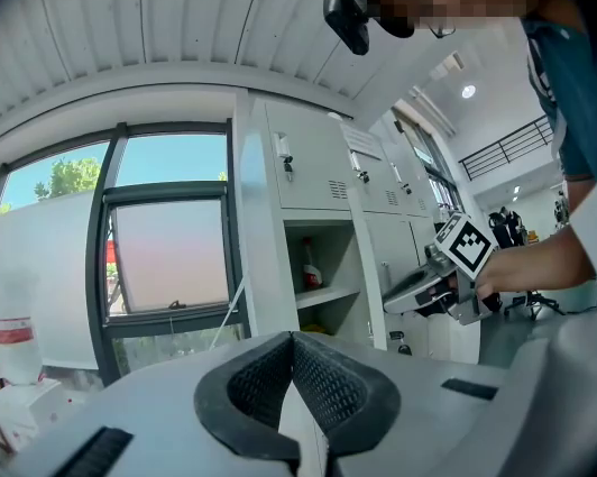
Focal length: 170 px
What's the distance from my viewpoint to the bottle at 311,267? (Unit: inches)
It's about 29.5 in away.
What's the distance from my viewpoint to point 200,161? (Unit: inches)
It's about 45.9 in away.
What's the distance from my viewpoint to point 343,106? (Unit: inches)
It's about 58.9 in away.
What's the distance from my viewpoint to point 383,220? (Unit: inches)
It's about 23.8 in away.
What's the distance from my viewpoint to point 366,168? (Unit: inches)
It's about 25.7 in away.
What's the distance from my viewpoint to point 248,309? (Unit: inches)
It's about 35.6 in away.
